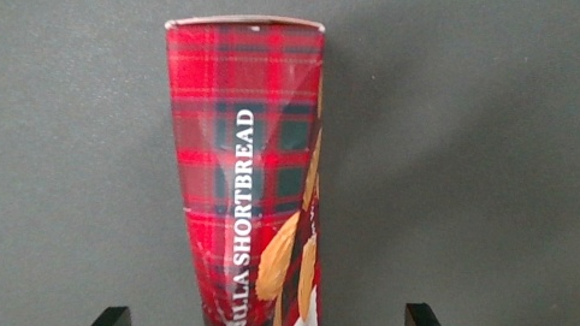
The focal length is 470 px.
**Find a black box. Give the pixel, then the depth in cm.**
Black box not found

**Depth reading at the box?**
12.0 cm

